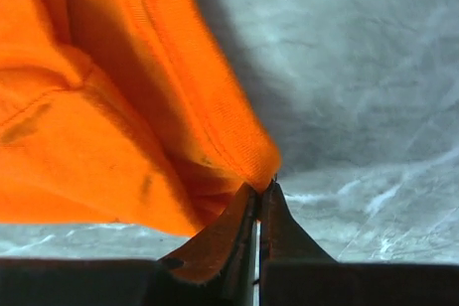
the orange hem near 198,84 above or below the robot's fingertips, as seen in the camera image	above
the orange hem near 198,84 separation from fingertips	47 mm
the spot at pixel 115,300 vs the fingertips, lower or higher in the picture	lower
